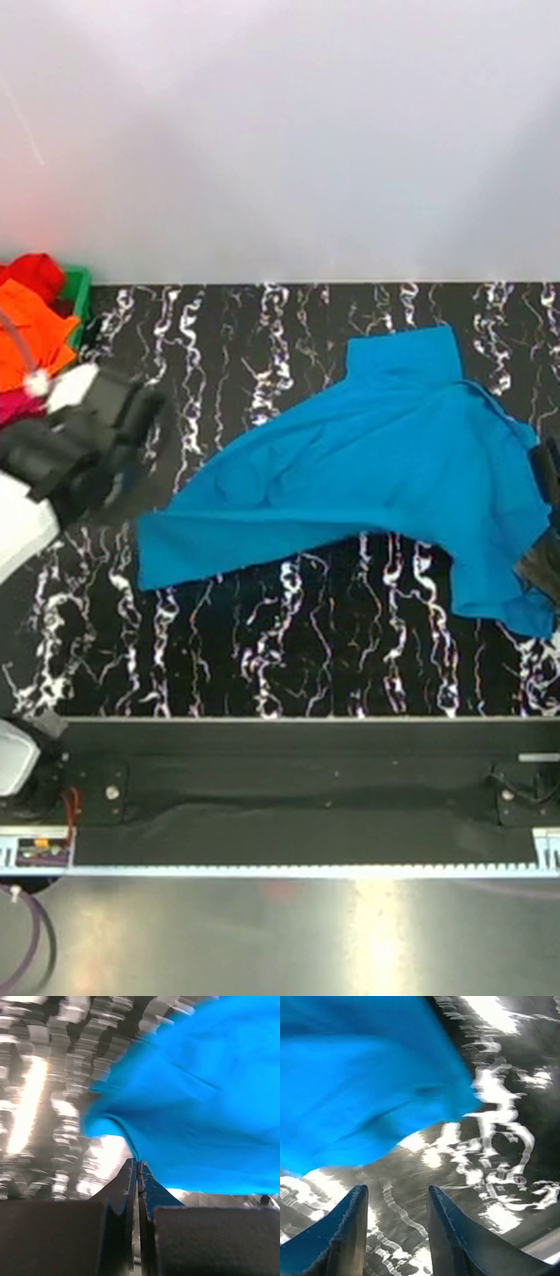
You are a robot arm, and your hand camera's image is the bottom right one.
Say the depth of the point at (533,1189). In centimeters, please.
24.3 cm

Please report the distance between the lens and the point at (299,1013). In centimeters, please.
16.8 cm

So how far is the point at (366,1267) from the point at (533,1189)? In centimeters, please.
14.0 cm

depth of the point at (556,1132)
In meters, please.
0.222 m

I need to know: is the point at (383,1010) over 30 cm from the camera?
no

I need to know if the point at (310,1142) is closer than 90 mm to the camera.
no

